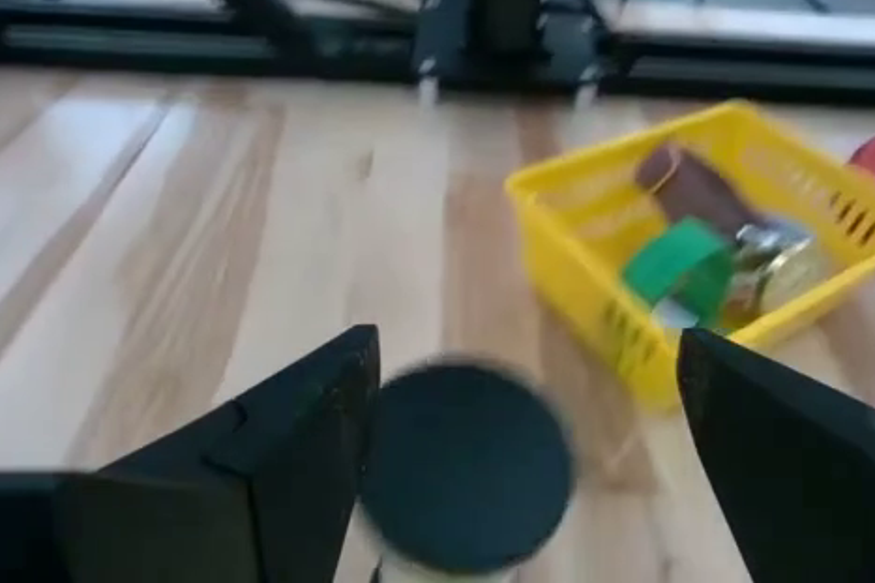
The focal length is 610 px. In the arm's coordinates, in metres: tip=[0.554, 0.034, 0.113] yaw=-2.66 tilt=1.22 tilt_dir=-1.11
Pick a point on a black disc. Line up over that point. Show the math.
Black disc: at (465, 492)
Spot straight below the gripper: (518, 426)
Offset right in the image ≈ -0.011 m
Offset up in the image ≈ -0.014 m
Image right, in the arm's axes = (cos(yaw), sin(yaw)) = (cos(-2.66), sin(-2.66)) = (-0.886, -0.463)
Image up, in the arm's axes = (-sin(yaw), cos(yaw)) = (0.463, -0.886)
Move = offset right × image right + offset up × image up = -0.011 × (-0.886, -0.463) + (-0.014) × (0.463, -0.886) = (0.003, 0.017) m
Target = tip + move = (0.554, 0.034) + (0.003, 0.017) = (0.557, 0.051) m
Length of the move = √(0.003² + 0.017²) = 0.017 m
Lined up to begin with (within 0.02 m)? 0.017 < 0.02, so yes
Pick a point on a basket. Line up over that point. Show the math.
Basket: at (591, 218)
Spot straight below the gripper: (518, 426)
Offset right in the image ≈ 0.052 m
Offset up in the image ≈ 0.162 m
Image right, in the arm's axes = (cos(yaw), sin(yaw)) = (cos(-2.66), sin(-2.66)) = (-0.886, -0.463)
Image up, in the arm's axes = (-sin(yaw), cos(yaw)) = (0.463, -0.886)
Move = offset right × image right + offset up × image up = 0.052 × (-0.886, -0.463) + 0.162 × (0.463, -0.886) = (0.029, -0.168) m
Target = tip + move = (0.554, 0.034) + (0.029, -0.168) = (0.583, -0.134) m
Length of the move = √(0.029² + (-0.168)²) = 0.170 m
Lined up to begin with (within 0.02 m)? 0.170 ≥ 0.02, so no
